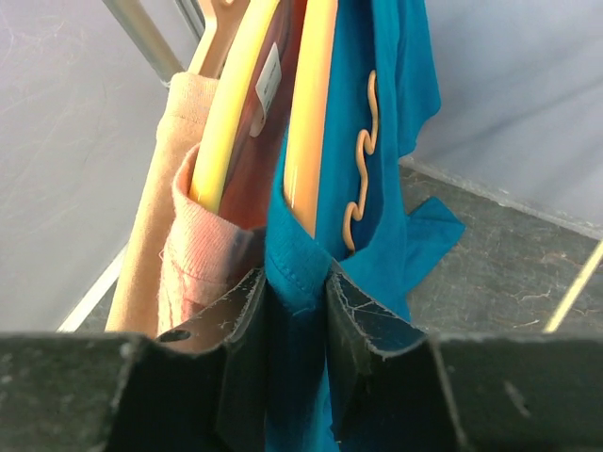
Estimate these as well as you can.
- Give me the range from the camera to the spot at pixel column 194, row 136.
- About 6.1 inches
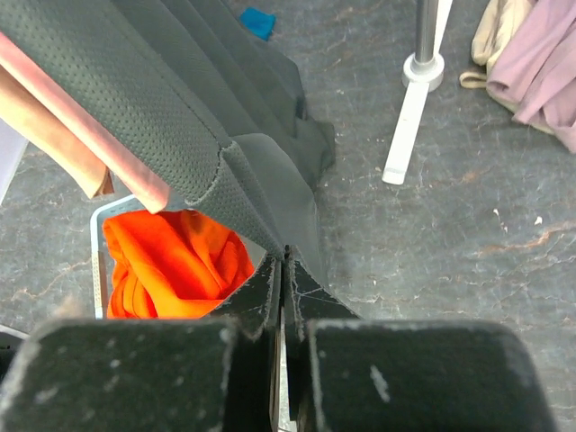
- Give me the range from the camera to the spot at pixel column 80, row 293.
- About 22.7 inches
